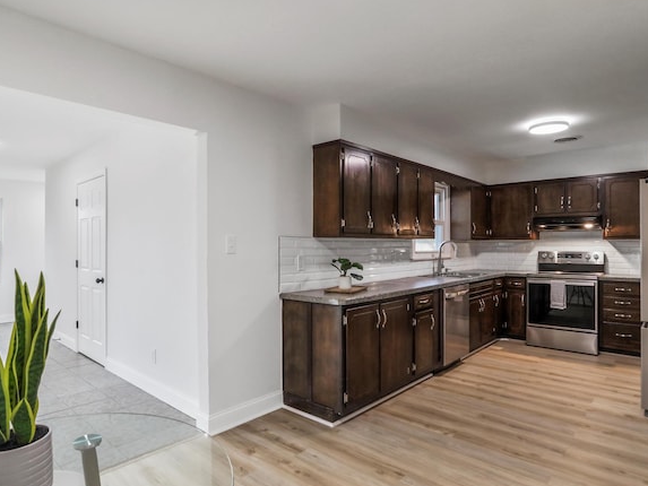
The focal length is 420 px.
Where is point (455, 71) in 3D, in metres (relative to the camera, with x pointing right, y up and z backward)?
(0.91, 1.19, -2.94)

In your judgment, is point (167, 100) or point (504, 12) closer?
point (504, 12)

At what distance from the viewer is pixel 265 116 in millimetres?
3312

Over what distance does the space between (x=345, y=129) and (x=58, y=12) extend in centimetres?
214

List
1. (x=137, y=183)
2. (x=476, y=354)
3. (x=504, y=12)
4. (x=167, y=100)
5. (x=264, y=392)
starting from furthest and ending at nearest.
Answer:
(x=476, y=354) → (x=137, y=183) → (x=264, y=392) → (x=167, y=100) → (x=504, y=12)

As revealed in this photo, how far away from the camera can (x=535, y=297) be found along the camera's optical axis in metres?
5.37

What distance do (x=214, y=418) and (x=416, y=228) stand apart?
8.83 ft

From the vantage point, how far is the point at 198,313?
297 centimetres

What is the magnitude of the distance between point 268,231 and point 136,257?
143 cm

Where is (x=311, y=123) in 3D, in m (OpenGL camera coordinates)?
(-0.11, 1.05, -3.69)

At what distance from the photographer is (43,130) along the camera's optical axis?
4.13 m

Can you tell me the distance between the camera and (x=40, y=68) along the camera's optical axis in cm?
217

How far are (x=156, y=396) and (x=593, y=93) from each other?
14.3ft

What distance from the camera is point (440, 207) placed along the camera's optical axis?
18.5 ft

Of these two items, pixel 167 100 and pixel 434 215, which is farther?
pixel 434 215

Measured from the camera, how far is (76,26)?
2.24 metres

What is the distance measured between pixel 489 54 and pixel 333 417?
267 centimetres

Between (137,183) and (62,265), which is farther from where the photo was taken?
(62,265)

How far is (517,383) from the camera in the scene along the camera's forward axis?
3898mm

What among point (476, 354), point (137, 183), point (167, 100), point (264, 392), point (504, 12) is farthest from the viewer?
point (476, 354)

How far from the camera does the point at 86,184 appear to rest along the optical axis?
4845 millimetres

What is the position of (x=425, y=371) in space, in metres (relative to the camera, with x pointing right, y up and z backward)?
(0.96, -1.21, -3.90)

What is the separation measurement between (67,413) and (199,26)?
2980mm
